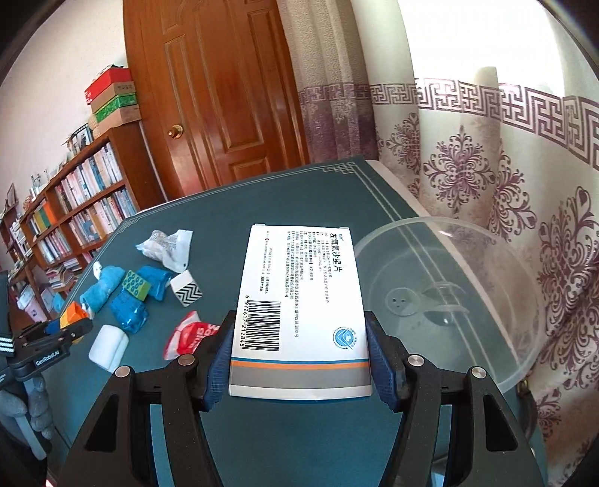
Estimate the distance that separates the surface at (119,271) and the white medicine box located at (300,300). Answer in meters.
Best guess: 0.403 meters.
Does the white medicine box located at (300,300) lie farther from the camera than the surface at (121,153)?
nope
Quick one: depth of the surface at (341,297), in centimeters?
Roughly 11.2 centimeters from the viewpoint.
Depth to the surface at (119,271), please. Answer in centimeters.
Roughly 33.1 centimeters from the viewpoint.
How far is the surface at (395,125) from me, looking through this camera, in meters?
0.416 meters.
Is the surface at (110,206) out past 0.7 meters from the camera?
yep
